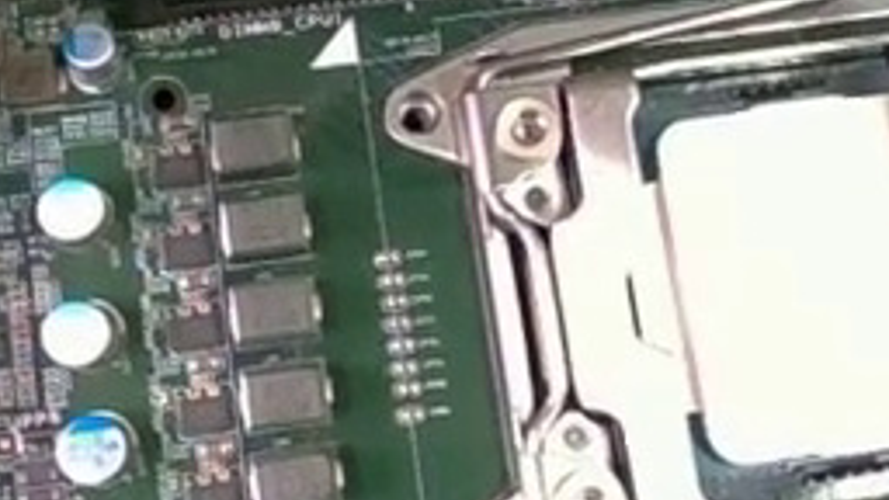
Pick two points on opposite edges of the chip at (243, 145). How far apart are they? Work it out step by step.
True size ~ 1.1 cm
Opposite edges: (209, 149), (296, 139)
Size in pixels = sqrt((296 - 209)**2 + (149 - 139)**2) = 88 px
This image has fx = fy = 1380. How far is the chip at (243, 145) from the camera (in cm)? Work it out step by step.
Distance = focal length * true size / size in pixels = 1380 * 1.1 / 88 = 17.3 cm
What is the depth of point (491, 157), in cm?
17.4
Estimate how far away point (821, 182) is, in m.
0.173
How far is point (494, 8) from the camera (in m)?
0.182
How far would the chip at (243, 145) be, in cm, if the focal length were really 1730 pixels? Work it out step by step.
Distance = focal length * true size / size in pixels = 1730 * 1.1 / 88 = 21.6 cm
